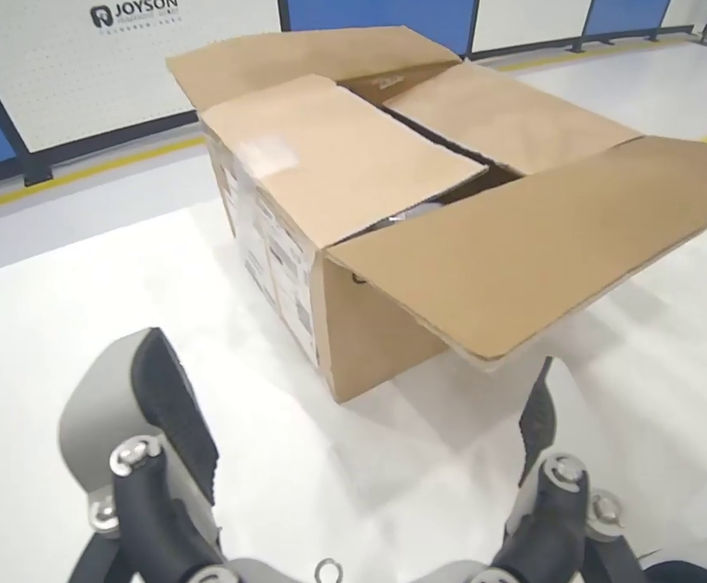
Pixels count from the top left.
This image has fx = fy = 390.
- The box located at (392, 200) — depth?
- Roughly 0.232 m.
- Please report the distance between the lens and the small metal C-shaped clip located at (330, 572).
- It's roughly 0.228 m from the lens.
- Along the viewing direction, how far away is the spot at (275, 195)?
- That's 0.247 m.
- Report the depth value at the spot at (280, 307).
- Around 0.356 m.
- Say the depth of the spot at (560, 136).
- The spot at (560, 136) sits about 0.304 m away.
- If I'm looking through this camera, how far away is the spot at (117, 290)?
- Depth: 0.435 m.
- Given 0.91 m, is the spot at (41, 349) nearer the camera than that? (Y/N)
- Y
